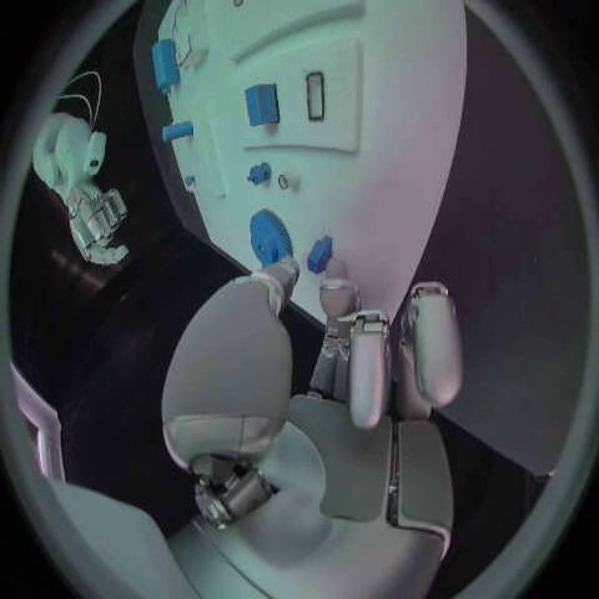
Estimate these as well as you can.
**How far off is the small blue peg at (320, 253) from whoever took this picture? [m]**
0.130 m.

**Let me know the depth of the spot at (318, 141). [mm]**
87 mm.

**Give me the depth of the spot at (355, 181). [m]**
0.095 m.

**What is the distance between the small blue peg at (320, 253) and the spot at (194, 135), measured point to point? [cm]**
20.5 cm.

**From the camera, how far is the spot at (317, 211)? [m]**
0.130 m.

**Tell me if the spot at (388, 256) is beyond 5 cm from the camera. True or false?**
True.

